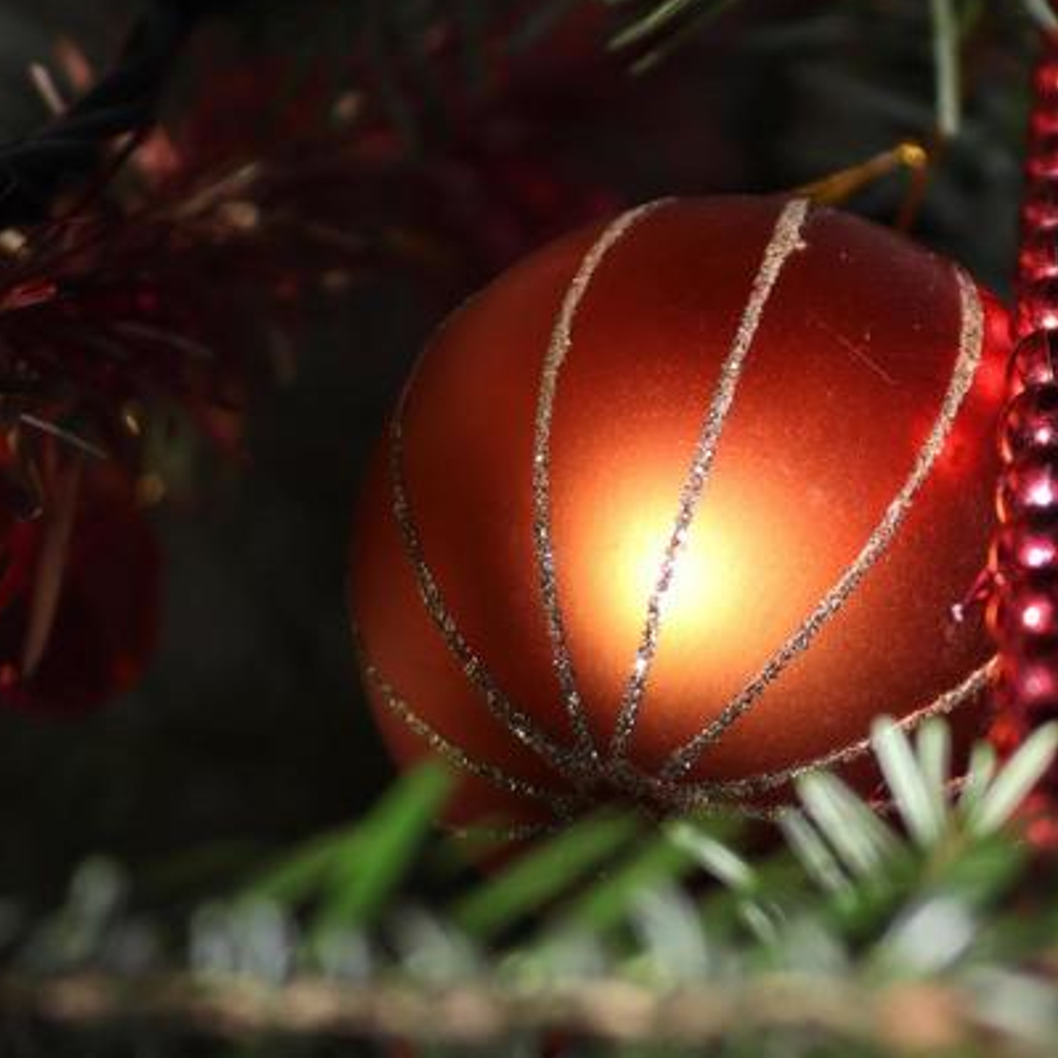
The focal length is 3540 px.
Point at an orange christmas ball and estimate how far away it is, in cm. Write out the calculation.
Position in the image: (682, 513)
Endpoints: (385, 730), (985, 295)
Apparent size = √((985 - 385)² + (730 - 295)²) = 741 px
Physical size ≈ 6.5 cm
Depth = focal length · physical size / apparent size = 3540 · 6.5 / 741 = 31.1 cm
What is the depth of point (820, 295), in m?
0.315
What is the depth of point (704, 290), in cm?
31.5
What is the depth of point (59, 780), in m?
0.393
